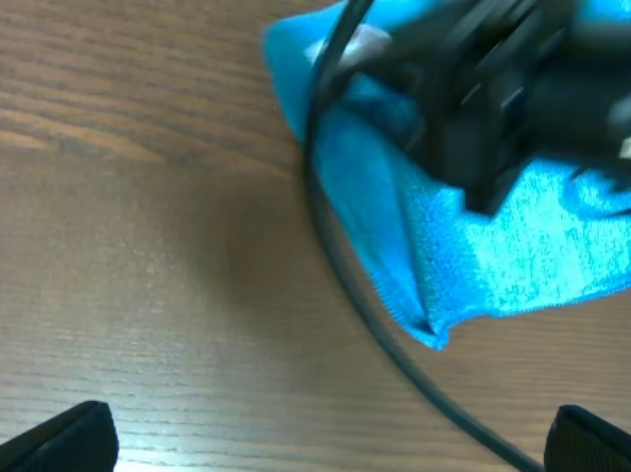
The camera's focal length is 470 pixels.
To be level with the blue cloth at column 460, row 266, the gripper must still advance 19.9cm.
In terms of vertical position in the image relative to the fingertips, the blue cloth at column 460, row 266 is further up.
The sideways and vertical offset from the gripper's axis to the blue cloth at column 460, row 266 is 8.5cm to the right and 6.3cm down.
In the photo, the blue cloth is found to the right of the gripper.
